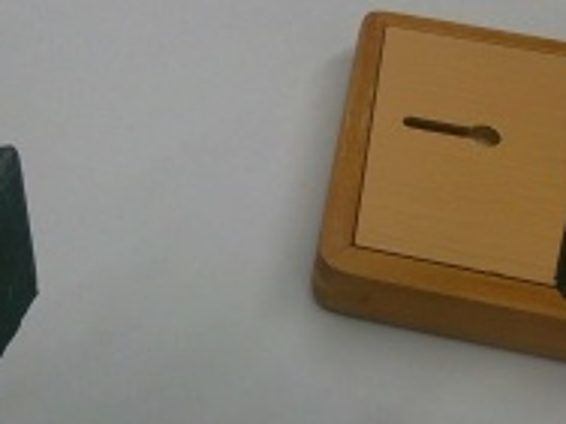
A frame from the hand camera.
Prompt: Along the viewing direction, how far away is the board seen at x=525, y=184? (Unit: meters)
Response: The board seen at x=525, y=184 sits about 0.198 m away.

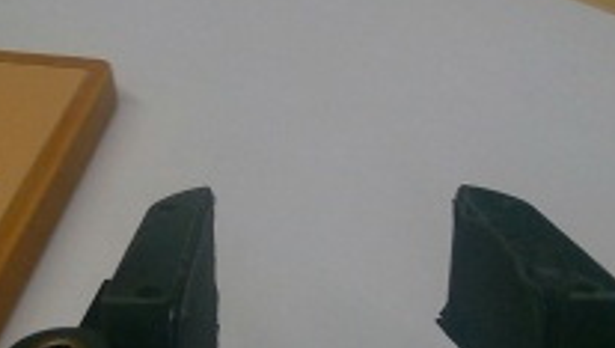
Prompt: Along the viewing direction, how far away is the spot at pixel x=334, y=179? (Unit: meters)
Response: The spot at pixel x=334, y=179 sits about 0.269 m away.

